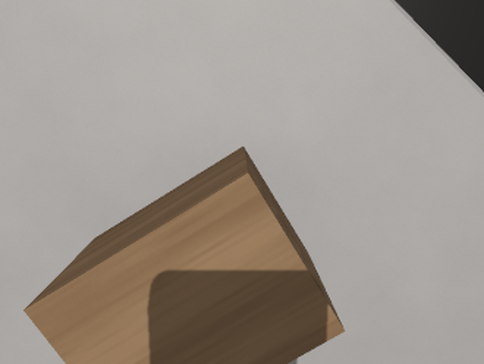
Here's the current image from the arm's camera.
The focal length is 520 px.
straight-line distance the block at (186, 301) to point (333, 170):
93 mm
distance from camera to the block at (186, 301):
137 mm
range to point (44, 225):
208 mm
